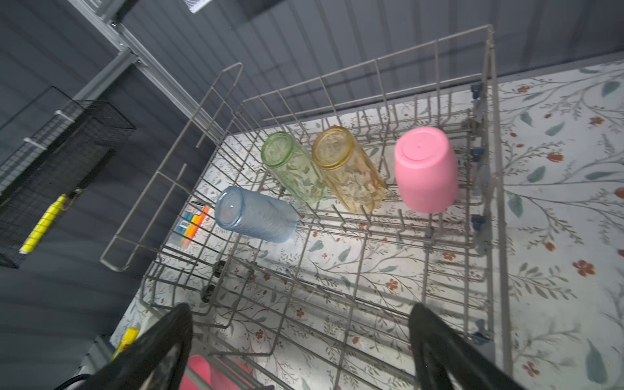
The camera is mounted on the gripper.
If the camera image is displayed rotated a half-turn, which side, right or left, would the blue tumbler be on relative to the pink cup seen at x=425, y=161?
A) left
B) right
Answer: B)
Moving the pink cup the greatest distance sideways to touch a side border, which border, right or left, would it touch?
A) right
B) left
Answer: B)
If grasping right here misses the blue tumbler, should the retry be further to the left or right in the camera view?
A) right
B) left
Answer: B)
